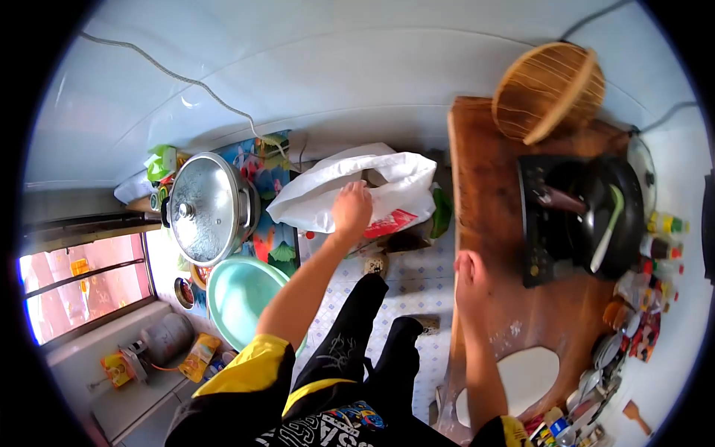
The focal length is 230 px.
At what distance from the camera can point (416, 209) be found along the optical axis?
0.604 metres

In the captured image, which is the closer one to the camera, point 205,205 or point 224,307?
point 205,205

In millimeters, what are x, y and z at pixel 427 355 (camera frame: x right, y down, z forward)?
(338, 763, 1191)

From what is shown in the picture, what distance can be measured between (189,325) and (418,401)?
1.929 meters

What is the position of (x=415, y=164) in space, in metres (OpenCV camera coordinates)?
(0.100, -0.146, 0.500)

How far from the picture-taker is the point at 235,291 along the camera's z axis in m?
0.676

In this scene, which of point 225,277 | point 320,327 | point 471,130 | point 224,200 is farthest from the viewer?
point 320,327

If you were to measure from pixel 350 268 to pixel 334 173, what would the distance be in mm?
771

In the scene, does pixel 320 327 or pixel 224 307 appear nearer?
pixel 224 307

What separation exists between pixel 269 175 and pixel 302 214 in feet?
0.633

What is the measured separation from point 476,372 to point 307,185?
543mm

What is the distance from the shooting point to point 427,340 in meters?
1.173

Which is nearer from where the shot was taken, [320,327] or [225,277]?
[225,277]

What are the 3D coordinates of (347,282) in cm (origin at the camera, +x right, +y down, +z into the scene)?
(-12.7, 29.3, 121.2)

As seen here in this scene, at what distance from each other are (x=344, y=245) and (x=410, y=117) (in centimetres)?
61.8

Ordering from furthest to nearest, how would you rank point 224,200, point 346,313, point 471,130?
1. point 346,313
2. point 224,200
3. point 471,130

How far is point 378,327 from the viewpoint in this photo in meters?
1.215

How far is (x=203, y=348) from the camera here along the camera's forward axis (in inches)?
47.41

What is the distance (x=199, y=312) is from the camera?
78.5cm

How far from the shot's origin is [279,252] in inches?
27.01

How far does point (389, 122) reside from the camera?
0.799m

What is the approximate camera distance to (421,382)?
1.245m

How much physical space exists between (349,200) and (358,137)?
0.505 metres
